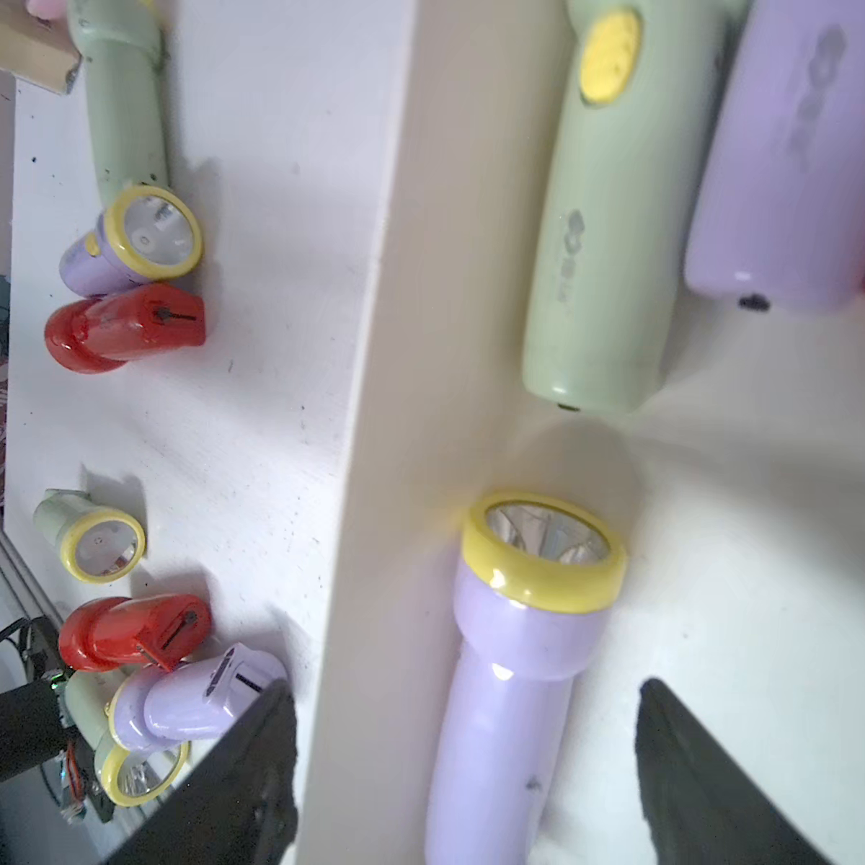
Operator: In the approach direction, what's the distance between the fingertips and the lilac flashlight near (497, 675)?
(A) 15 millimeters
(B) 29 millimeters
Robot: (B)
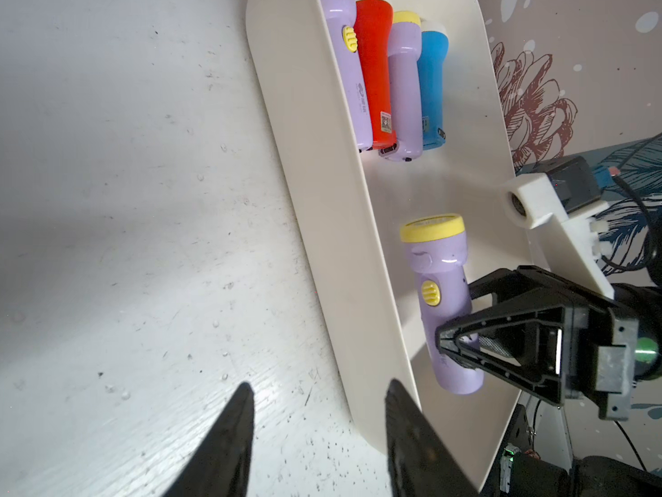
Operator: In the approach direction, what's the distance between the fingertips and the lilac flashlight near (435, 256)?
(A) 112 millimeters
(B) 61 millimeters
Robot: (A)
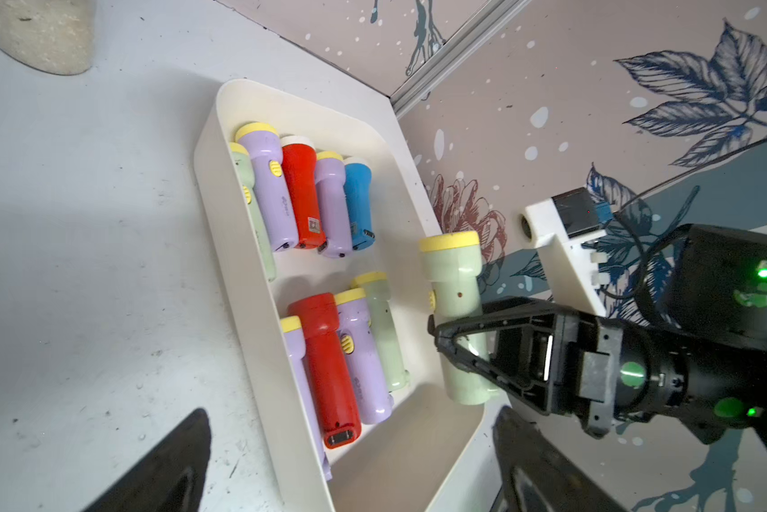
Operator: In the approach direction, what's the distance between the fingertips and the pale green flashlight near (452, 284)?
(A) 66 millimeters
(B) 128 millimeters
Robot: (B)
